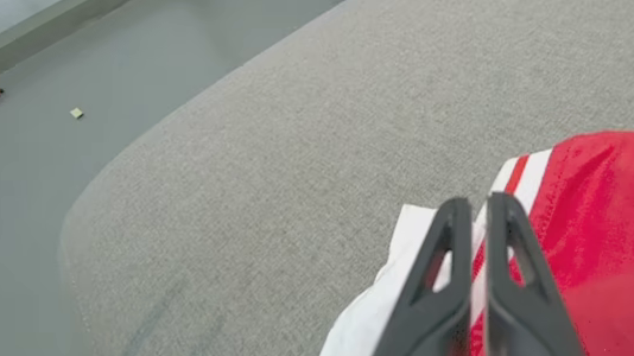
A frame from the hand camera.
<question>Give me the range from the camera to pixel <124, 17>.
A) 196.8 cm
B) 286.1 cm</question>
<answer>A</answer>
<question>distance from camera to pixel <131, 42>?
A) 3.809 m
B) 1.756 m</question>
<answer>B</answer>
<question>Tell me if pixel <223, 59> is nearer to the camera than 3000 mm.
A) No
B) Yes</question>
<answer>B</answer>
